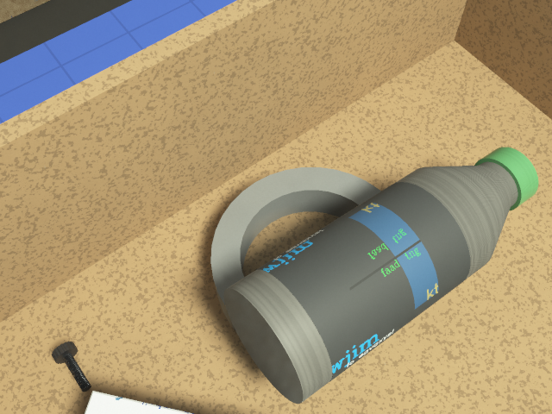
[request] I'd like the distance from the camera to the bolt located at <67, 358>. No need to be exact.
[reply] 12 inches
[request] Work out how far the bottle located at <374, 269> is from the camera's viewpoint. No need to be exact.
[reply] 10 inches
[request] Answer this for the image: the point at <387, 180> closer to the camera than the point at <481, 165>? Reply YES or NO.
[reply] NO
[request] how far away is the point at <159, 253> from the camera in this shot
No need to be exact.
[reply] 14 inches
